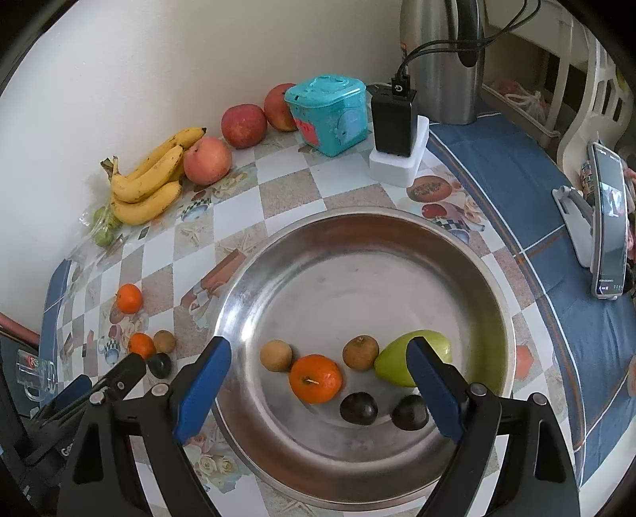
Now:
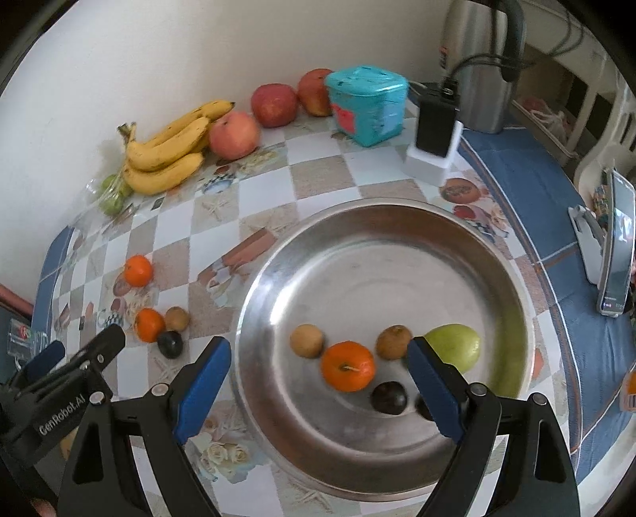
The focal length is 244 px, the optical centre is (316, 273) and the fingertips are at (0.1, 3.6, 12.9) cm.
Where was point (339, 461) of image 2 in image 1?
[317, 471]
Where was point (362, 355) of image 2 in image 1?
[327, 367]
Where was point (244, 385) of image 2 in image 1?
[220, 401]
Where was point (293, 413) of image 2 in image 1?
[270, 426]
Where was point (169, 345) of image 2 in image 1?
[159, 367]
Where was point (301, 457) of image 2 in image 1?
[280, 468]
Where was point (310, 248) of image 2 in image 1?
[276, 266]
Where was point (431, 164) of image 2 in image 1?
[393, 165]
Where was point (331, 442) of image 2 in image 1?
[308, 453]
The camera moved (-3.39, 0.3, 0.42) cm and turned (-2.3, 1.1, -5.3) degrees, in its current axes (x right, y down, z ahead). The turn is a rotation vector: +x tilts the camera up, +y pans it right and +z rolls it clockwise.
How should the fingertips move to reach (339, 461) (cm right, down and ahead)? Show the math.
Same point in image 1: (317, 471)
Lens distortion: too large to triangulate
Estimated depth ≈ 14.2 cm
Right of the camera ≈ 1.7 cm
Down from the camera ≈ 14.0 cm
From the fingertips = (right, down, depth) - fingertips = (1.7, 14.0, 14.2) - (0.1, 3.6, 12.9) = (1.6, 10.4, 1.3) cm
Between the fingers? no
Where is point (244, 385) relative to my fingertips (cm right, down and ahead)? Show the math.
Same point in image 1: (220, 401)
Lens distortion: too large to triangulate
Estimated depth ≈ 16.0 cm
Right of the camera ≈ -5.3 cm
Down from the camera ≈ 8.2 cm
From the fingertips = (right, down, depth) - fingertips = (-5.3, 8.2, 16.0) - (0.1, 3.6, 12.9) = (-5.4, 4.6, 3.1) cm
Between the fingers? no
